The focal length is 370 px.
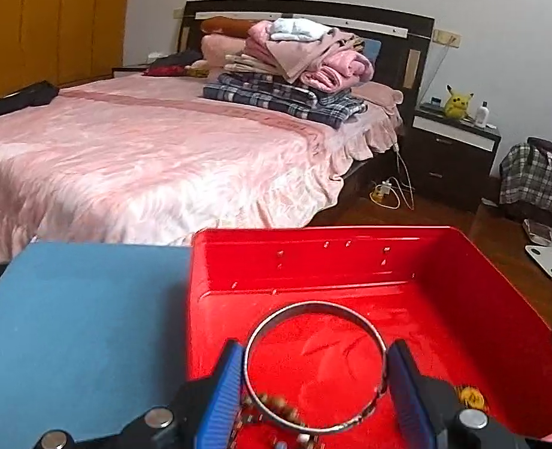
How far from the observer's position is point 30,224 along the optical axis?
68.0 centimetres

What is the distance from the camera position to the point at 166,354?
0.859 feet

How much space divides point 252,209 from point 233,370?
78.3 centimetres

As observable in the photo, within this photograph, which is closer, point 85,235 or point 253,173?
point 85,235

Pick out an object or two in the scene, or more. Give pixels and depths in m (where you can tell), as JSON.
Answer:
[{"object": "pink bed", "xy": [147, 167], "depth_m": 0.718}, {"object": "red box", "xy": [375, 242], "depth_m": 0.328}, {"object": "silver bangle", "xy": [264, 335]}, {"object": "blue table", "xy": [75, 347], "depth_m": 0.254}]

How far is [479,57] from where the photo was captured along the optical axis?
1.841 metres

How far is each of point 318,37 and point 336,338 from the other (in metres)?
1.201

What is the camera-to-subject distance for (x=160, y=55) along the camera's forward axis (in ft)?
9.711

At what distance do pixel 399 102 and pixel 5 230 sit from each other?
208.9 centimetres

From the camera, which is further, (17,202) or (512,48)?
(512,48)

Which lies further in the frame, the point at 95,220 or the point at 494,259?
the point at 494,259

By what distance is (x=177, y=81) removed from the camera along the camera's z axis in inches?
76.46

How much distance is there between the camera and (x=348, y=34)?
4.078ft

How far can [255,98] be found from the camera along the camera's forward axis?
1.335 metres

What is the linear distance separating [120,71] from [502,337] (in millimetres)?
3340

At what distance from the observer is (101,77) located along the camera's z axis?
3.104 metres

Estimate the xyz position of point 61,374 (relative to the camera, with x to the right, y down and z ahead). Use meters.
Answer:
(-0.166, 0.107, 0.228)

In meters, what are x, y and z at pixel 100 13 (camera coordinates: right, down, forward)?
(-1.689, -2.003, 2.773)
